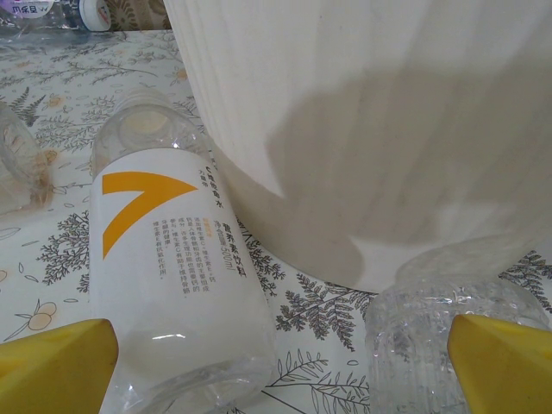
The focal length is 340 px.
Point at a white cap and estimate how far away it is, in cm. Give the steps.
Pixel: (95, 15)
Endpoints: (80, 15), (109, 15)
Span in the image = 109 - 80 = 29 px
Physical span ≈ 2.9 cm
Distance = focal length × physical span / span in the image = 340 × 2.9 / 29 = 34.0 cm
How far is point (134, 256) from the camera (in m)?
0.118
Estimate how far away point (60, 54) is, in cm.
36.1
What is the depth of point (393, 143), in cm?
9.8
